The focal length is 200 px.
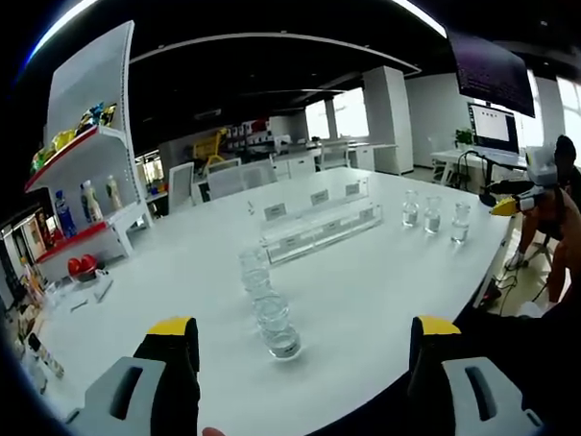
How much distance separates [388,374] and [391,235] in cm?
35.5

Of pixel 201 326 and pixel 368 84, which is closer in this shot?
pixel 201 326

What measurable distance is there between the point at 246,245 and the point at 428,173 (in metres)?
4.744

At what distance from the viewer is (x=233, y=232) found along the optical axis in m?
0.650

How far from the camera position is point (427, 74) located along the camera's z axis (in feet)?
10.544

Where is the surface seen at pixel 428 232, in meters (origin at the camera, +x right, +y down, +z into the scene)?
(0.355, 0.037, 0.436)

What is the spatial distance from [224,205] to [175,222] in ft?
0.888

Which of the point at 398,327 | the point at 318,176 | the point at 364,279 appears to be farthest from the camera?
the point at 318,176

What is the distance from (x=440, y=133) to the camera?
142.74 inches

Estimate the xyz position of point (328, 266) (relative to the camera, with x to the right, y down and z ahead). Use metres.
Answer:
(0.078, 0.099, 0.403)

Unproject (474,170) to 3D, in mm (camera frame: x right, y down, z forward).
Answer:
(2136, -578, 1592)

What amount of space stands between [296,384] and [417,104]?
19.142 feet

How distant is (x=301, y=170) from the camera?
275.5 cm

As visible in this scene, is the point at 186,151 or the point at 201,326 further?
the point at 186,151

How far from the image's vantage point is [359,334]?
0.778 ft

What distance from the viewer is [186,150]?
16.041ft

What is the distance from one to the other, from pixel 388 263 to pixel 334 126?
5.896 meters

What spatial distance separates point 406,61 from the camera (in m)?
2.914

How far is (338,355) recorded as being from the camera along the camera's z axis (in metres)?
0.213

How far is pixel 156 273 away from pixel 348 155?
9.844ft

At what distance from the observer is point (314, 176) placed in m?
1.302

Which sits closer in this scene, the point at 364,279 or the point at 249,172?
the point at 364,279

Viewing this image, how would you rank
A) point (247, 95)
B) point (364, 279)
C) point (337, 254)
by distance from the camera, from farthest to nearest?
1. point (247, 95)
2. point (337, 254)
3. point (364, 279)
